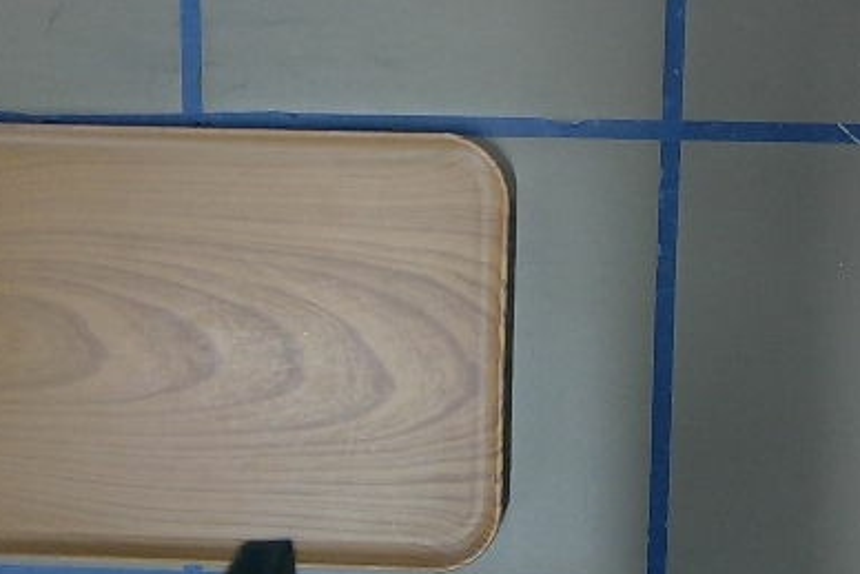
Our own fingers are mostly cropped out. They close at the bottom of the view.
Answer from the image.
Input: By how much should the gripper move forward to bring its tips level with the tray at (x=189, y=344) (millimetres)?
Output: 364 millimetres
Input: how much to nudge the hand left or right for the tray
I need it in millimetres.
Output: Left by 187 millimetres
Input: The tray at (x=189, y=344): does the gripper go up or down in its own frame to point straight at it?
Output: Down
